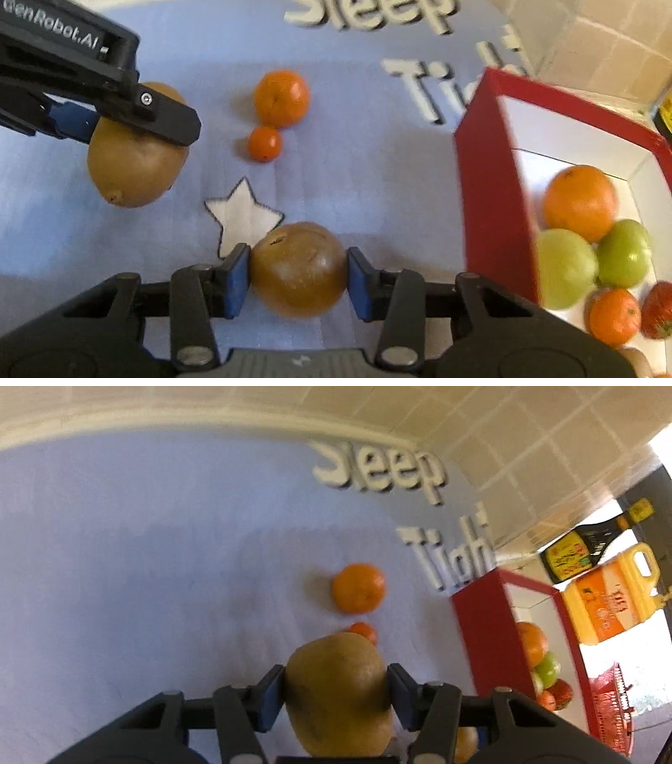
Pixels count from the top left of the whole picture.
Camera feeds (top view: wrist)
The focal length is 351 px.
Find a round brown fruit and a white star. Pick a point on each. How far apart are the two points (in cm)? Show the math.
Round brown fruit: pixel (299, 271), depth ≈ 11.9 cm
White star: pixel (243, 213), depth ≈ 20.0 cm
Difference in the image plane ≈ 3.5 cm
Depth difference = 20.0 − 11.9 = 8.1 cm
Distance = √(difference in the image plane² + depth difference²) = √(3.5² + 8.1²) = 8.8 cm
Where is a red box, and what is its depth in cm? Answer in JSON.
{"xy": [491, 184], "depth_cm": 17.7}
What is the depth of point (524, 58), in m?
0.259
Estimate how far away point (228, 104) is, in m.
0.248
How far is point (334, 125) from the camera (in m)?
0.245
